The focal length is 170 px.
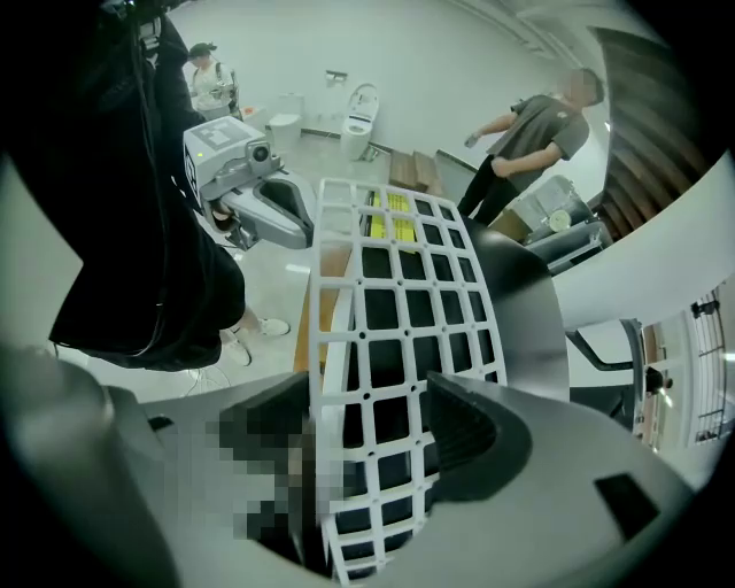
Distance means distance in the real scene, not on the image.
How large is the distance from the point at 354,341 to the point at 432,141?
3338mm

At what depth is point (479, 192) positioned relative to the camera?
1.068 m

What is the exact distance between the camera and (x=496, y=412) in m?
0.040

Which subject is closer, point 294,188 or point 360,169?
point 294,188

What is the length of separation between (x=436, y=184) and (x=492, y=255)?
2.412 meters

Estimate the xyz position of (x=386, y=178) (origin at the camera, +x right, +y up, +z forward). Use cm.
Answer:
(27.6, 155.5, 216.6)

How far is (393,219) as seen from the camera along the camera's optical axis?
0.157m

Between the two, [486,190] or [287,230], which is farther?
[486,190]

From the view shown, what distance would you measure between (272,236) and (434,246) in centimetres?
14.8

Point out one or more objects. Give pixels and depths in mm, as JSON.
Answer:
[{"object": "shelf", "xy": [402, 298], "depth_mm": 127}]

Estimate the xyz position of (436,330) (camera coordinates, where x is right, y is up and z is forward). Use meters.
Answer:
(0.053, -0.030, 0.124)

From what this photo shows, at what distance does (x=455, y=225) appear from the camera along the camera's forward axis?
0.576 ft

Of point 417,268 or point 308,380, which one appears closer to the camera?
point 308,380

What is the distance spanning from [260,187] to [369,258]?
0.443ft

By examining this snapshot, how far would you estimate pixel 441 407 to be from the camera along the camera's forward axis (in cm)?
7.0

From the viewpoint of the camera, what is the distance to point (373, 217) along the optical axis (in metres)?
0.154

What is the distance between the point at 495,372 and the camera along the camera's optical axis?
0.374ft

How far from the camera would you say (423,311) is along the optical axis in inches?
5.26
